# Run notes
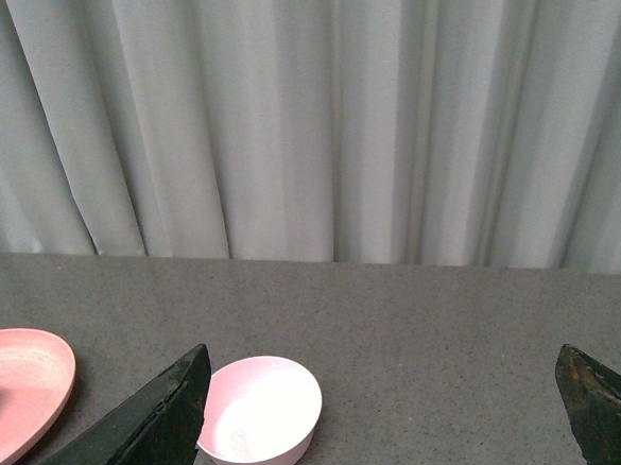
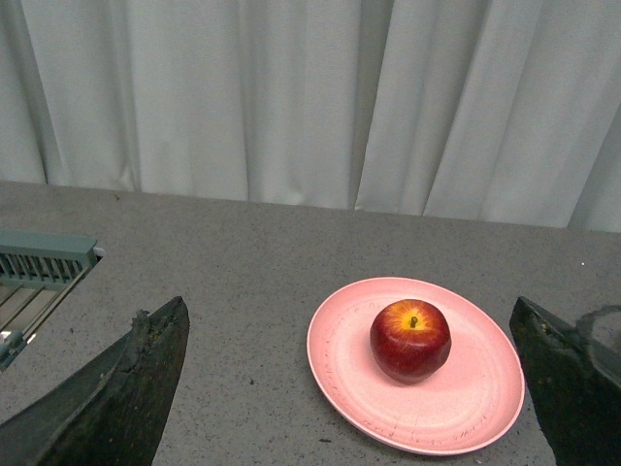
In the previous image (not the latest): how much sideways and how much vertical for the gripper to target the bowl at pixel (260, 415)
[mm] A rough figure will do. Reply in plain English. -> Needs 92 millimeters to the left and 293 millimeters down to point at the bowl at pixel (260, 415).
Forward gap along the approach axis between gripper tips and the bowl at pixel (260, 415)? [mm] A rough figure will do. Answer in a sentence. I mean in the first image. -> I'd say 224 millimeters.
